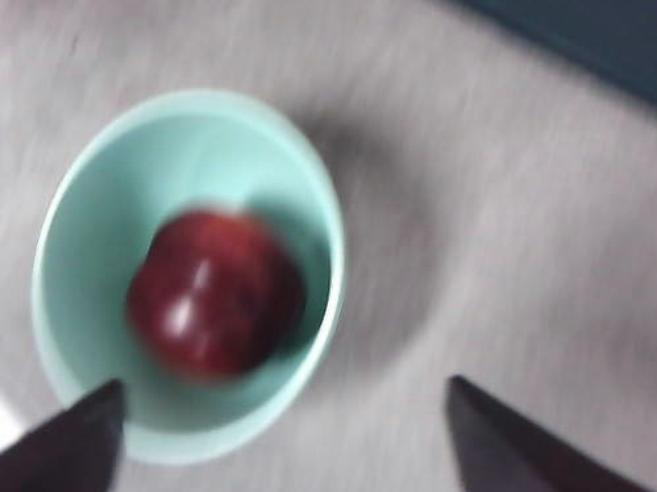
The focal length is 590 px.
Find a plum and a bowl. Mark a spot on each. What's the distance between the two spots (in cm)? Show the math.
Plum: at (215, 294), depth: about 19.8 cm
Bowl: at (65, 244), depth: about 22.5 cm
Offset across the image: about 6.2 cm
Depth offset = 22.5 - 19.8 = 2.7 cm
Straight-line distance = sqrt(offset across the image^2 + depth offset^2) = sqrt(6.2^2 + 2.7^2) = 6.8 cm
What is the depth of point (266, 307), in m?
0.203
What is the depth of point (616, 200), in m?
0.209
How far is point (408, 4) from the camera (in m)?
0.245
